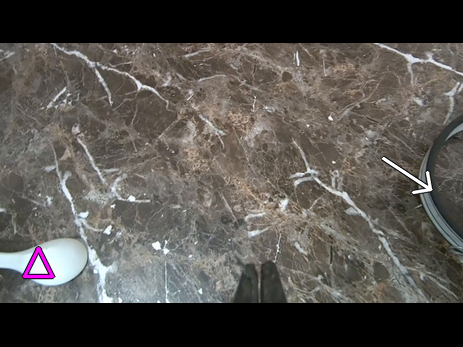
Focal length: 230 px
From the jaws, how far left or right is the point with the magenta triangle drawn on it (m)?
left by 0.229
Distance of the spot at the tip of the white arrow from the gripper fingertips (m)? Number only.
0.213
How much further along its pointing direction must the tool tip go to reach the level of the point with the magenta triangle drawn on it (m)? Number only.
0.103
